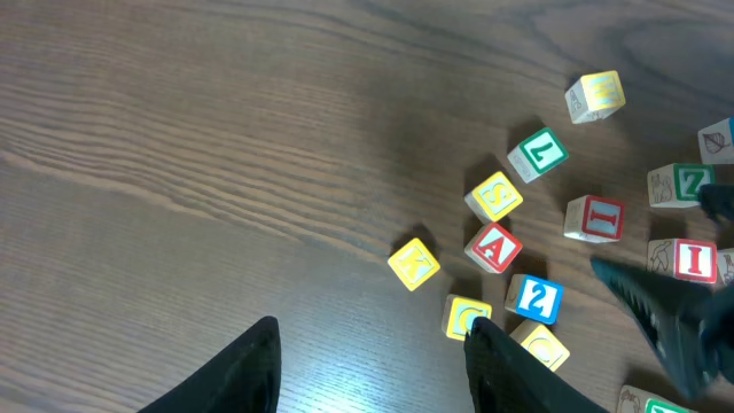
* **the block at pixel 539,154 distance from fingertips:** 25.2 cm
* **gripper advance to level with the yellow cube at pixel 414,264:** 16.6 cm
* **required lateral move for the yellow cube at pixel 414,264:** right
